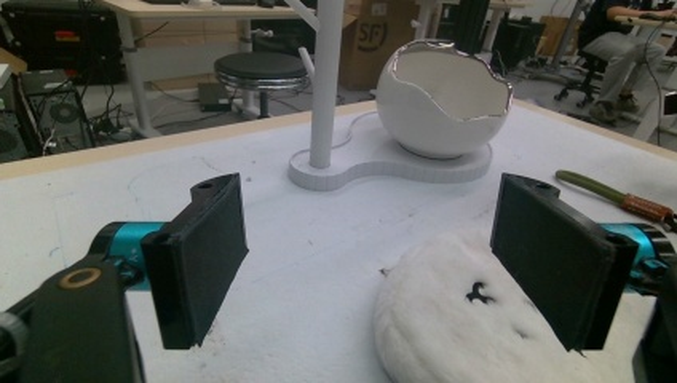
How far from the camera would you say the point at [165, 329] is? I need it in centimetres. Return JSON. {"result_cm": 7.0}
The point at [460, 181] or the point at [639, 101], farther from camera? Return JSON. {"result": "point at [639, 101]"}
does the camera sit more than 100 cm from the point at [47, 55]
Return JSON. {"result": true}
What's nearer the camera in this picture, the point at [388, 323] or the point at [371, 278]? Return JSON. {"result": "point at [388, 323]"}
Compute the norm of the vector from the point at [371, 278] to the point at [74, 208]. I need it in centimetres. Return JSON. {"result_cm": 23.4}
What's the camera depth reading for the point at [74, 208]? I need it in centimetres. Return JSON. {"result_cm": 26.7}
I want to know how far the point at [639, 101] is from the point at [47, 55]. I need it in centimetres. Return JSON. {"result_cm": 436.7}
